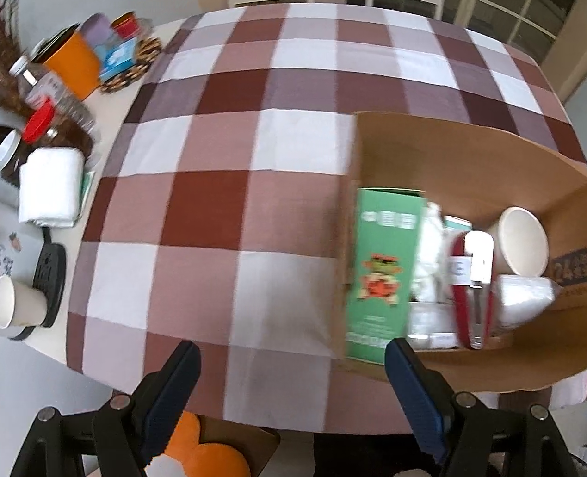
Find a plastic-wrapped pack and give the pixel.
(525, 290)
Could you tell me how far apart point (396, 211) and point (146, 195) really are (centimetres)?
32.4
I want to know how far point (87, 340) is from the camera. Give it in centimetres.
28.8
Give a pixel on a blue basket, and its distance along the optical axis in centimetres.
can't see any blue basket
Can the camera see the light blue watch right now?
no
